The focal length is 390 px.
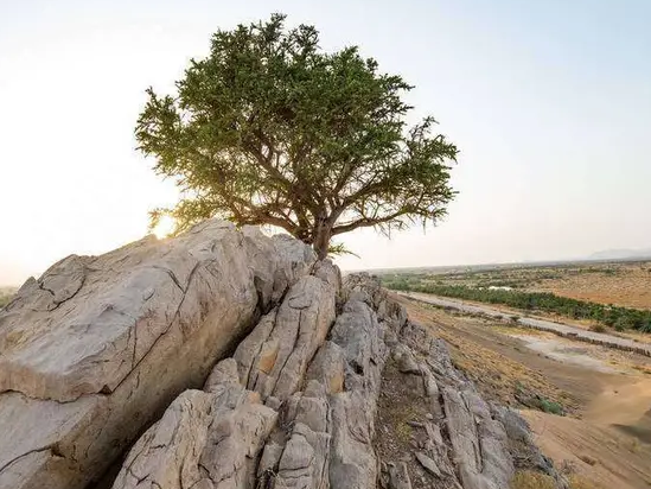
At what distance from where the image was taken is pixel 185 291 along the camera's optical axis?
24.7 feet

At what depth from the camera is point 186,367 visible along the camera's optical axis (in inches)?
301

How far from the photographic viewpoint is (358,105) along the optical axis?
54.2 ft

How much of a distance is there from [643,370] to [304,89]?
59.3 meters

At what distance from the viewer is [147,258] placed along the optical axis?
8468mm

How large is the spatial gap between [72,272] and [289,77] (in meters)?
11.8

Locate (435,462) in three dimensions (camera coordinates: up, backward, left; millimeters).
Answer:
(-4946, -9376, -2436)

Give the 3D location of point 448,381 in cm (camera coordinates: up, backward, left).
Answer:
(-449, -1355, -395)

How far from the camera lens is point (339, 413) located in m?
8.79

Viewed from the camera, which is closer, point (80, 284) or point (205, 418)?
point (205, 418)

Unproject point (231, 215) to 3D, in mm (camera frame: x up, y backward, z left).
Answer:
(1466, -18870, 4701)

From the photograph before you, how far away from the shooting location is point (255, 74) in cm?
1594

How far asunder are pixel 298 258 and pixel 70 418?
849cm

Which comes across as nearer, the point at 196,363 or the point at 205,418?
the point at 205,418

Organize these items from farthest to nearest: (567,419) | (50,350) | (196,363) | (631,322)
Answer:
(631,322)
(567,419)
(196,363)
(50,350)

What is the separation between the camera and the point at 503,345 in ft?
188

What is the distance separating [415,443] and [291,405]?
3.56 m

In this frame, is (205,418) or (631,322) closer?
(205,418)

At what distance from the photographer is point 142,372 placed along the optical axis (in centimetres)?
655

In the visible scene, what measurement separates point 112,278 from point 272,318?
13.2ft

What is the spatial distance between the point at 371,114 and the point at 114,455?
16.6 m

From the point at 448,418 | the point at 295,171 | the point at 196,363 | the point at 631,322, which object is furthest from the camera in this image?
the point at 631,322

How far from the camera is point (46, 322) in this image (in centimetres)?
706
